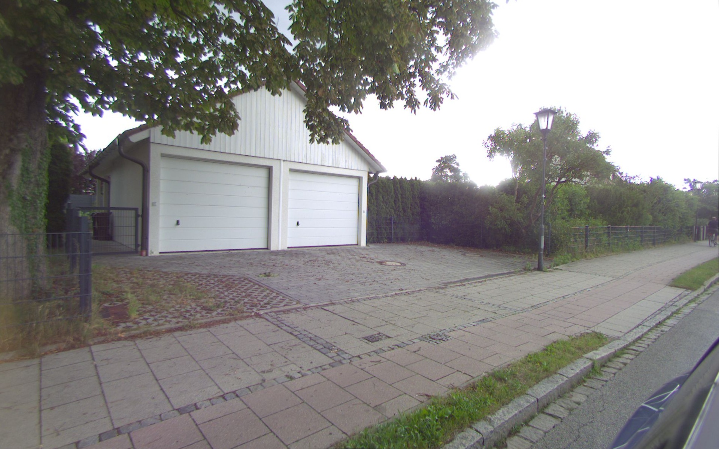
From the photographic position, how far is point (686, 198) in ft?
80.4

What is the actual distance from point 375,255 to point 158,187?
573cm

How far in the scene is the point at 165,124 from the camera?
5039 millimetres

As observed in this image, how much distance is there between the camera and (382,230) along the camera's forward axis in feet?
49.3

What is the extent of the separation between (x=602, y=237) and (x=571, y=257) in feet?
12.5

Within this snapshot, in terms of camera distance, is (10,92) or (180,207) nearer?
(10,92)

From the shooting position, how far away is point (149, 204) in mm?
8424

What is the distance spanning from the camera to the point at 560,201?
14.5 metres

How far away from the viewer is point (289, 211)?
11.0 m

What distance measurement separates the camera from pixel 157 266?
7.17 meters

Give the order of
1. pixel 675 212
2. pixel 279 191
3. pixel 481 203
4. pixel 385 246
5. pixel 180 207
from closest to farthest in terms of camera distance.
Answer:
pixel 180 207
pixel 279 191
pixel 385 246
pixel 481 203
pixel 675 212

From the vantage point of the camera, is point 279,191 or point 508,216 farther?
point 508,216

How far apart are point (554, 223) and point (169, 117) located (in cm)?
1380

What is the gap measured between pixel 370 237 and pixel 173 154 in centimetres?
787

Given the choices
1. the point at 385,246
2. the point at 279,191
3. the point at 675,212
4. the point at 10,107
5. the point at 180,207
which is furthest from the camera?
the point at 675,212

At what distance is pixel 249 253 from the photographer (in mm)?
9545

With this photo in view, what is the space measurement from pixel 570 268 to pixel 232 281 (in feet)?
29.3

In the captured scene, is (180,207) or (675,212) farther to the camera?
(675,212)

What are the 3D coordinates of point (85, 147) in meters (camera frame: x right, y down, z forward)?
(-3.93, -1.02, 5.43)

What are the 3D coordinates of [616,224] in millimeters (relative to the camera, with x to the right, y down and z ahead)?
(11573, 184, 16408)

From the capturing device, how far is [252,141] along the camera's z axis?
9.93m

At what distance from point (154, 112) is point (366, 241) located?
10251mm

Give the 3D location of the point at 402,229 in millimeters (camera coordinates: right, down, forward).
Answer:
(2026, 362, 15851)
